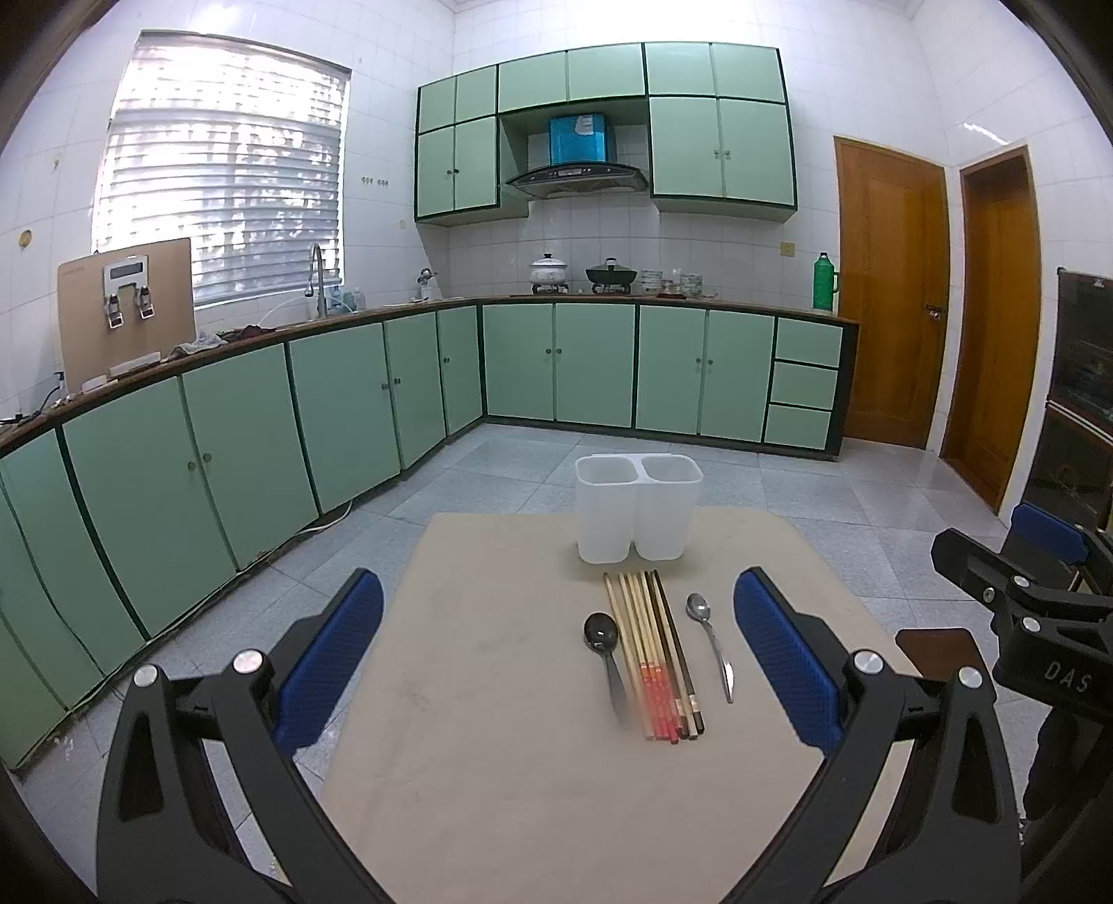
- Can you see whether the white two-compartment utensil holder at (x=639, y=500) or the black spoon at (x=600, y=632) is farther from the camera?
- the white two-compartment utensil holder
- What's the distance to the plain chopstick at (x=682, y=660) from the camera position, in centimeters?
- 36.2 cm
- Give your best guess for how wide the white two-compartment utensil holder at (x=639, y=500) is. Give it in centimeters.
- 13.7 cm
